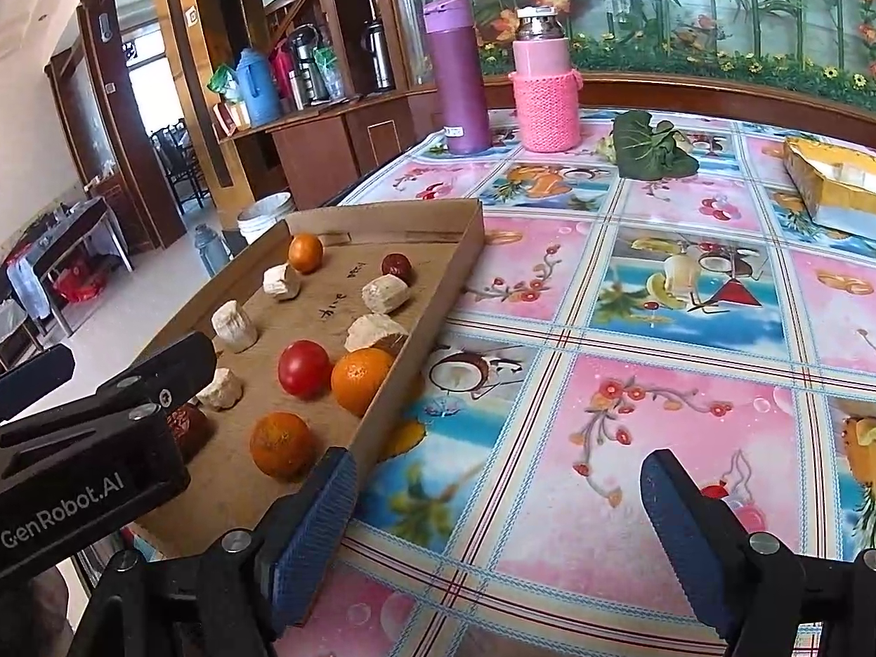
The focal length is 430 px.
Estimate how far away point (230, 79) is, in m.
1.388
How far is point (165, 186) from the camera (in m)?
2.721
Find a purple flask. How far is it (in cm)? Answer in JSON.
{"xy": [452, 36], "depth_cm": 44.2}
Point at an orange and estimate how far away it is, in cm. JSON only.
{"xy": [357, 372], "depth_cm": 19.7}
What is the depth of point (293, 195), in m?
1.678
